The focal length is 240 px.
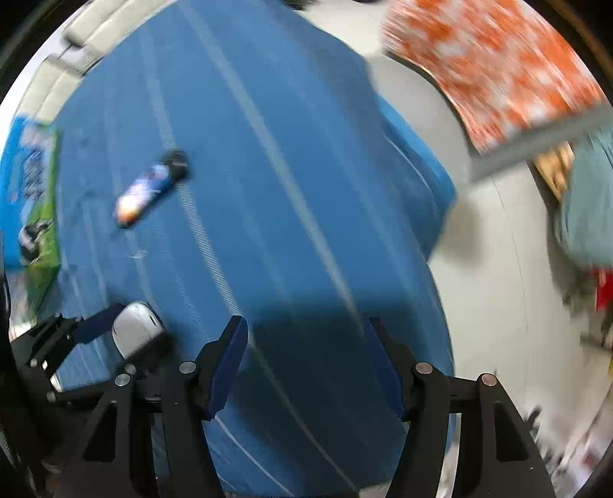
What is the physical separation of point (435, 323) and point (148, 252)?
220 millimetres

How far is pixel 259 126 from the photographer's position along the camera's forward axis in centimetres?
14.2

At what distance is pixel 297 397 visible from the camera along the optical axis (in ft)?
0.495

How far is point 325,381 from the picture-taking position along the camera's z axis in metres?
0.147

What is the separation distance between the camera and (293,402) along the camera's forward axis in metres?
0.152

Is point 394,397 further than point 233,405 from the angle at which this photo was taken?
No

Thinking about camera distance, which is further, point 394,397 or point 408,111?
point 408,111

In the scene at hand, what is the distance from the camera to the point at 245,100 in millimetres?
141

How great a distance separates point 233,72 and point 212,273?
16.3 cm

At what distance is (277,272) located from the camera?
147 mm

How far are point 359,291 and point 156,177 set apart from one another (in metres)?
0.169

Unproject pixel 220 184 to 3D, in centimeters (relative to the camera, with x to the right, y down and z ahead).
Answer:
(-5.7, -5.1, 14.8)

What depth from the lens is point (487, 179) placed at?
0.345m

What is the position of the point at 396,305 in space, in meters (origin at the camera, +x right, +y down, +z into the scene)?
(0.057, 0.029, 0.138)

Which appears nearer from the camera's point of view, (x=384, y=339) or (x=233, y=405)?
(x=384, y=339)

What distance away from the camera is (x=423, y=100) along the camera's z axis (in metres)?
0.384

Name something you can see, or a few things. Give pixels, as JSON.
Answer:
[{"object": "carton", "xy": [31, 199]}, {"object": "white case", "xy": [136, 329]}]

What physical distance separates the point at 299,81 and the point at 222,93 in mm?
61
